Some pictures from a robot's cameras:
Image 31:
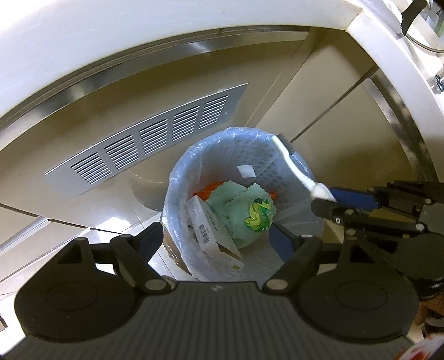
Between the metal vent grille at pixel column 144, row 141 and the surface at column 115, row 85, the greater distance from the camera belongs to the metal vent grille at pixel column 144, row 141.
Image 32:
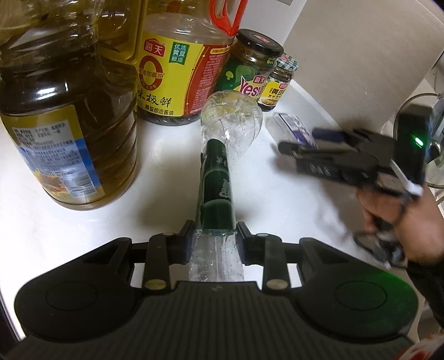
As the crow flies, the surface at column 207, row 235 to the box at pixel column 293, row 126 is 227 millimeters.
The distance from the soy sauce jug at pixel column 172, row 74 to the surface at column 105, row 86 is 106 millimeters.
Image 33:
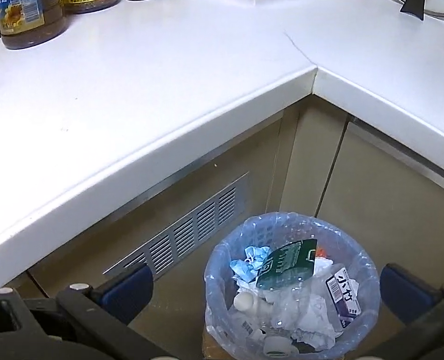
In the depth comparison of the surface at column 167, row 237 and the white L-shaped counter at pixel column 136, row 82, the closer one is the white L-shaped counter at pixel column 136, row 82.
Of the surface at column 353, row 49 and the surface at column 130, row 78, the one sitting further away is the surface at column 353, row 49.
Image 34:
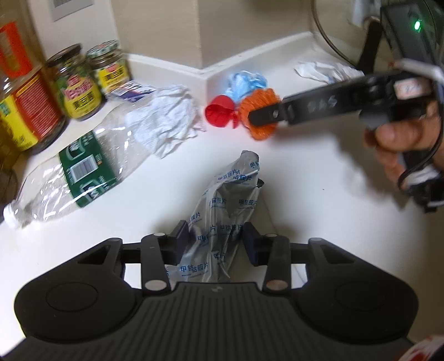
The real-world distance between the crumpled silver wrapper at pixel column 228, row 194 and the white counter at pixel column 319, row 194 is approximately 106 millimeters.
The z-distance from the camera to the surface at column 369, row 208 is 177 millimeters.
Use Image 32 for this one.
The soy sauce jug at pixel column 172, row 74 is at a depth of 184 millimeters.
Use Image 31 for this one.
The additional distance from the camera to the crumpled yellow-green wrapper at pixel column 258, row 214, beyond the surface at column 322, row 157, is 71 millimeters.
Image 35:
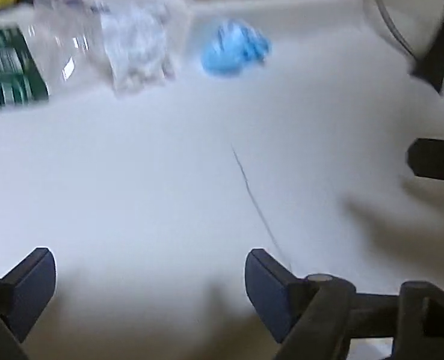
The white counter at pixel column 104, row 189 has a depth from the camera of 264 millimeters.
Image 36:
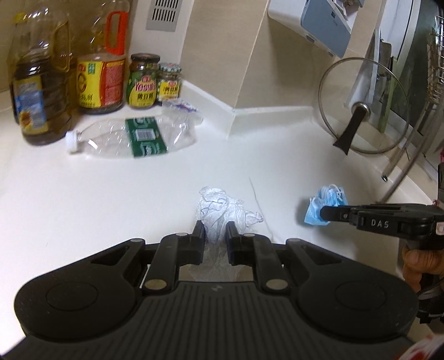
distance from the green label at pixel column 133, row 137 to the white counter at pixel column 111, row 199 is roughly 113 millimeters
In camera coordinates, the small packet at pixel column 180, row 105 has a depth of 412 millimeters.
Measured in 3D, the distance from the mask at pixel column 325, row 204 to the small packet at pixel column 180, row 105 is 331 millimeters.
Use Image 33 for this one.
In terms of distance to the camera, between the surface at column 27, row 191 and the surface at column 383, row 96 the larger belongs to the surface at column 383, row 96.
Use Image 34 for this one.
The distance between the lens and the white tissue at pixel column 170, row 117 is 202 millimeters.
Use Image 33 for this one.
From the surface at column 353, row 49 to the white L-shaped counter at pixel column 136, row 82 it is 263 millimeters.
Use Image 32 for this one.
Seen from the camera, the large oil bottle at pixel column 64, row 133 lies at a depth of 85 millimeters.
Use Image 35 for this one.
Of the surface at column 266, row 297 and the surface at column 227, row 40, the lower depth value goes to the surface at column 266, row 297.
